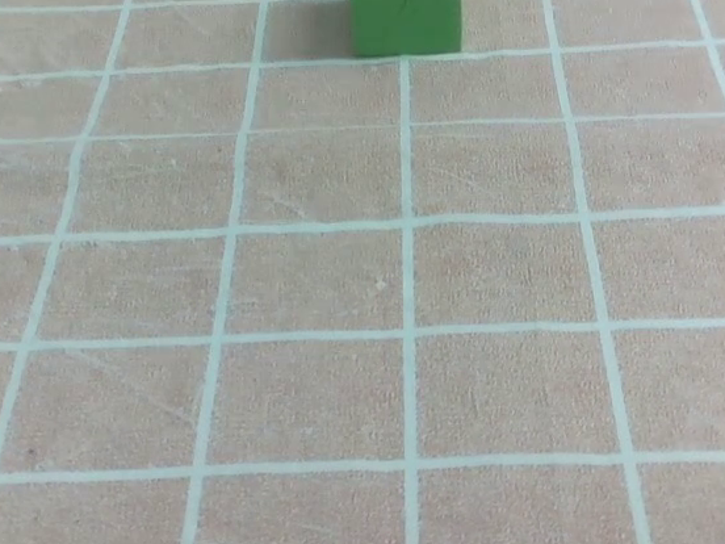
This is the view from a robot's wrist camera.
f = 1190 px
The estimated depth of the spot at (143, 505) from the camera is 261 mm.
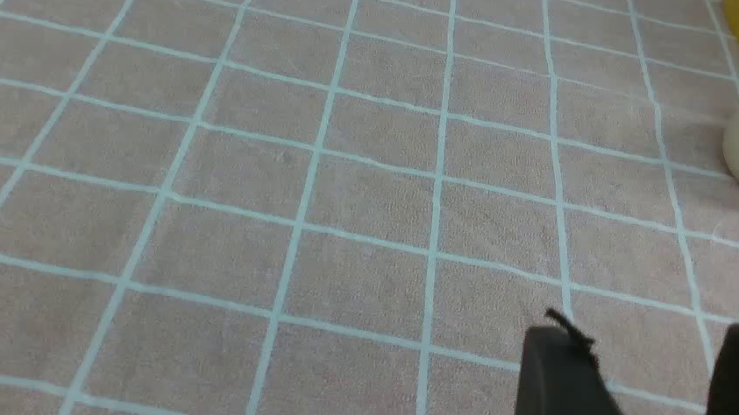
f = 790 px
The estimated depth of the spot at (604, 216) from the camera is 316 mm.
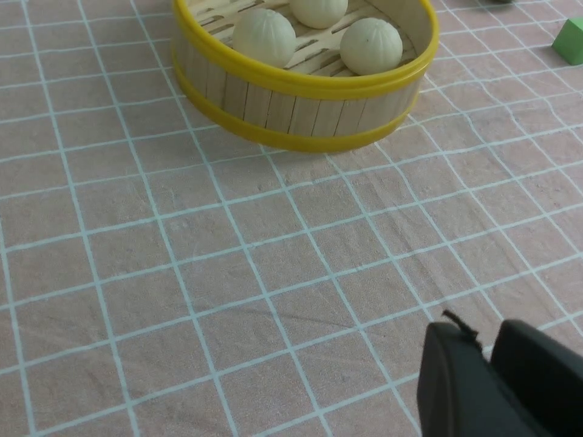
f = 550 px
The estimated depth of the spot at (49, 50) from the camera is 468 mm.
